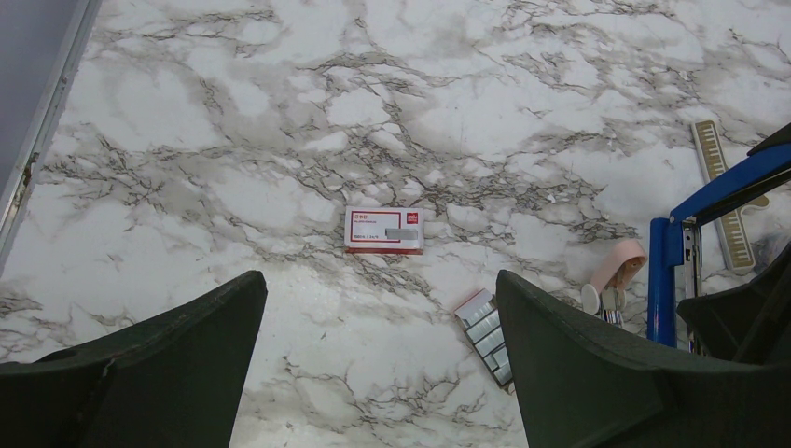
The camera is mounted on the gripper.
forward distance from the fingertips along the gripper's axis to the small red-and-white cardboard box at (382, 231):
13.9 centimeters
